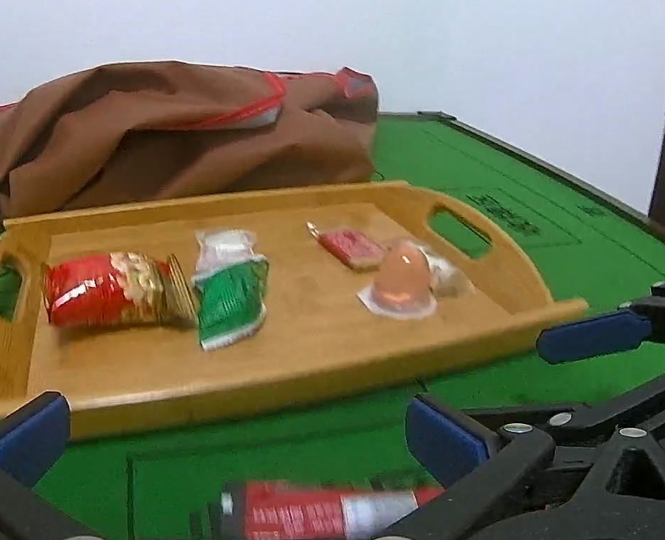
What depth would a depth sensor at the camera report for the surface at (x=509, y=526) in millimeters? Answer in JSON. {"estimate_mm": 66}
Camera-to-surface at (x=45, y=354) range in millimeters? Answer in JSON. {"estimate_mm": 263}
The surface at (x=555, y=347) or the surface at (x=418, y=499): which one is farther away from the camera? Answer in JSON. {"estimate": "surface at (x=555, y=347)"}
Say how far the surface at (x=418, y=499) is from the surface at (x=432, y=114). [millimeters] Answer in JSON. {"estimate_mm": 893}
How much distance lies between the surface at (x=105, y=10) and the surface at (x=509, y=526), point to point in millimeters? Answer in JSON. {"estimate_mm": 917}
Give me the depth of the surface at (x=105, y=10). [millimeters] Answer in JSON. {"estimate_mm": 746}
The surface at (x=547, y=256) vs the surface at (x=432, y=114), which is nearer the lens? Answer in JSON. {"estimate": "surface at (x=547, y=256)"}
